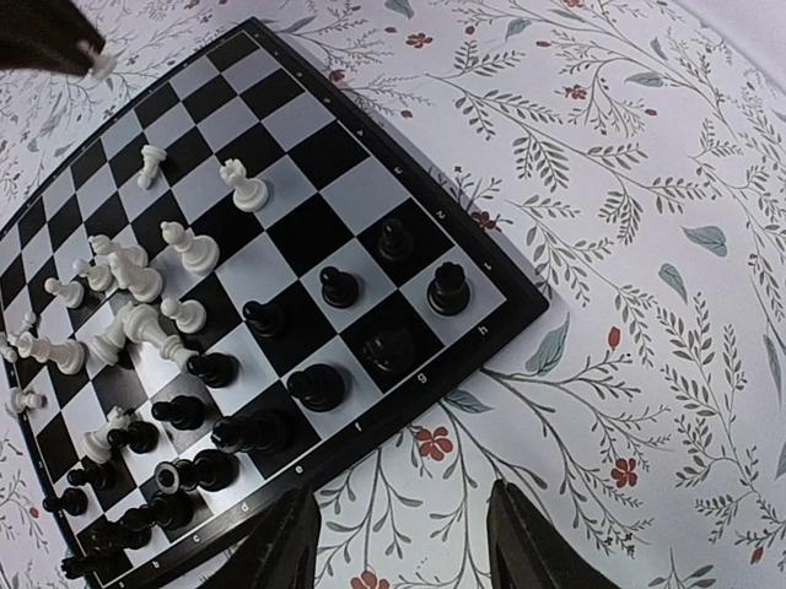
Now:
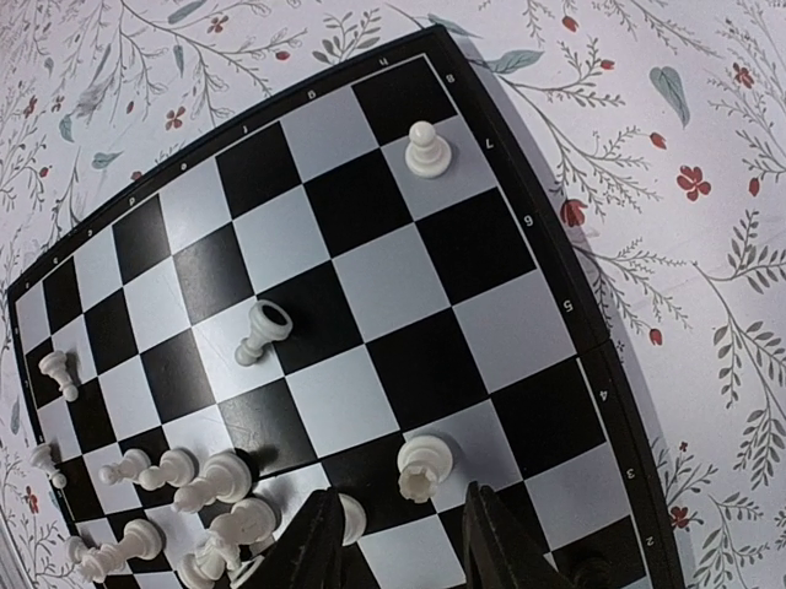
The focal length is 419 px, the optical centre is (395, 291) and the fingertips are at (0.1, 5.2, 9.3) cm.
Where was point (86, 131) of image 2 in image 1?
[48, 141]
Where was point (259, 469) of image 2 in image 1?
[152, 251]
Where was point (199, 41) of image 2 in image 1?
[122, 71]
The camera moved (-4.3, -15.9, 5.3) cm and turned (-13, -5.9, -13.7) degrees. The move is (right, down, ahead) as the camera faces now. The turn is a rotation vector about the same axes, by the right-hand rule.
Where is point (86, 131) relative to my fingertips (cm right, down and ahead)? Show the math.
Same point in image 1: (48, 141)
Lens distortion: too large to triangulate
Depth by eye ≈ 19.6 cm
Right of the camera ≈ -19.0 cm
Down from the camera ≈ -9.8 cm
From the fingertips = (right, down, depth) - fingertips = (-19.0, -9.8, 19.6) - (0.1, 5.2, 9.3) = (-19.1, -15.0, 10.3) cm
Between the fingers? no
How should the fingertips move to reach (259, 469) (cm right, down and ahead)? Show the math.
Same point in image 1: (152, 251)
Lens distortion: too large to triangulate
Depth by eye ≈ 14.0 cm
Right of the camera ≈ -5.0 cm
Down from the camera ≈ 6.6 cm
From the fingertips = (right, down, depth) - fingertips = (-5.0, 6.6, 14.0) - (0.1, 5.2, 9.3) = (-5.1, 1.4, 4.7) cm
Between the fingers? no
